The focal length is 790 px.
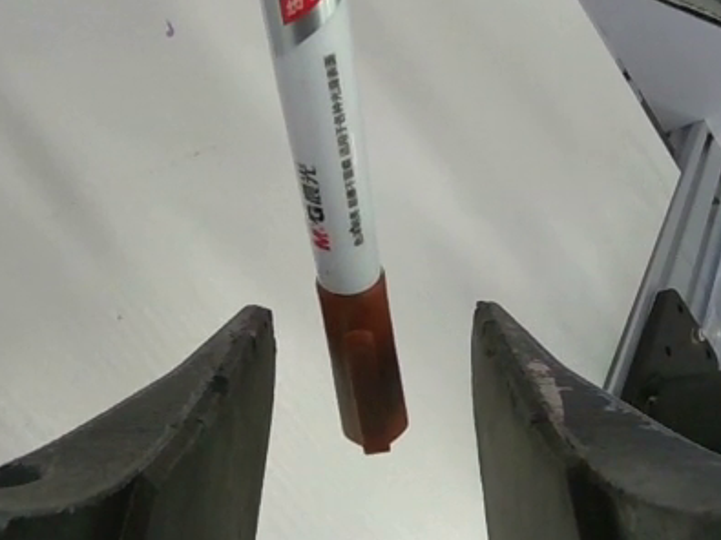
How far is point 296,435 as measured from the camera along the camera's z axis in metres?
0.287

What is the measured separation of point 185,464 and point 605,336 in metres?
0.402

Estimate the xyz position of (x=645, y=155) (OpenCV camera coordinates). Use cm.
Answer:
(20.2, -8.1, 54.8)

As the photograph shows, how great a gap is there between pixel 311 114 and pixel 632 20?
0.590m

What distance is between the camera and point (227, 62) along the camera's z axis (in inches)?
12.12

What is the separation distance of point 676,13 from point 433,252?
369mm

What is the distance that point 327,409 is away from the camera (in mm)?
299

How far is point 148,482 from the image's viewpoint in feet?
0.234

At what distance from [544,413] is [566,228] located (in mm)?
374

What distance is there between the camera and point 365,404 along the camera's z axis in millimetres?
134

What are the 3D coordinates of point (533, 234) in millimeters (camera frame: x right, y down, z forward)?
(94, -20, 424)

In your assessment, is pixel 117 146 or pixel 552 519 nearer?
pixel 552 519

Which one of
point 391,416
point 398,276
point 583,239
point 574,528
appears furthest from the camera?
point 583,239

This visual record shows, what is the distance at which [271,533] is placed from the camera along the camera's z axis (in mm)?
270

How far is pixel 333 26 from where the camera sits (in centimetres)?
9.3

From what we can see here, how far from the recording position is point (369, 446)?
0.463 feet

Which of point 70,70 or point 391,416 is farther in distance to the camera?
point 70,70

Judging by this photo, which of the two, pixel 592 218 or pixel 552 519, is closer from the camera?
pixel 552 519

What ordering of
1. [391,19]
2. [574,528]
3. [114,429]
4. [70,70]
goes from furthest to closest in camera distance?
[391,19] → [70,70] → [114,429] → [574,528]

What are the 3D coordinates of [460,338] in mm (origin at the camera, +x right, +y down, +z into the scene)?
(46, 31, 362)

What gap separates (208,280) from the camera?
0.278 m

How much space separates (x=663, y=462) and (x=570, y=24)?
19.53 inches

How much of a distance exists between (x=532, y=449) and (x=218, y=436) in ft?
0.115
